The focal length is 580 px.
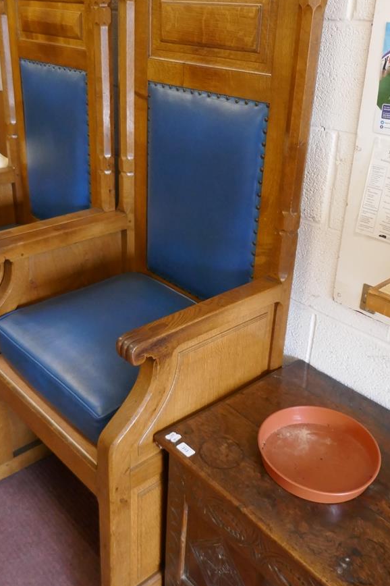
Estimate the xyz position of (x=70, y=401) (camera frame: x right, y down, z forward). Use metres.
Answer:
(-0.27, 0.24, 1.28)

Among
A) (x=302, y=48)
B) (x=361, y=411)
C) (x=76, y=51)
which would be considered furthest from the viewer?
(x=76, y=51)

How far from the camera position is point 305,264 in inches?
57.4

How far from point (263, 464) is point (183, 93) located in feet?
2.94

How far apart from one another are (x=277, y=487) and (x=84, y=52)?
4.37ft

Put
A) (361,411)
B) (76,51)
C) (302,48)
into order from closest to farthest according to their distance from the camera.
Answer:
(302,48)
(361,411)
(76,51)

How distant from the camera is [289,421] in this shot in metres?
1.28

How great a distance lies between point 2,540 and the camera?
1587 millimetres

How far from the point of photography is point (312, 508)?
3.53 ft

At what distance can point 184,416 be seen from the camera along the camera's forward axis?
4.21 feet

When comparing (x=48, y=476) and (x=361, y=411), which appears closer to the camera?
(x=361, y=411)

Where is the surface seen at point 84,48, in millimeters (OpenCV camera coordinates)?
(-334, -736, 1706)

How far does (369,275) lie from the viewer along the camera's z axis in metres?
1.32

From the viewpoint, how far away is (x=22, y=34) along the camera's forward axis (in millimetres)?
1913

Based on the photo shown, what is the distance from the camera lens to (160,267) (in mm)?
1666

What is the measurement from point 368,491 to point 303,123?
0.74 m

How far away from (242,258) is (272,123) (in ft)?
1.08

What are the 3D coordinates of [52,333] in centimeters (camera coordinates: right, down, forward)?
(-35, 10, 144)

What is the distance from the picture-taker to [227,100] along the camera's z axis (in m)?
1.34

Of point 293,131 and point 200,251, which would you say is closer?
point 293,131

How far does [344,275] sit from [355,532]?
22.5 inches

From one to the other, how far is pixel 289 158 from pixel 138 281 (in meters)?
0.61

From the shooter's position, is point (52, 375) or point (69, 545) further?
point (69, 545)
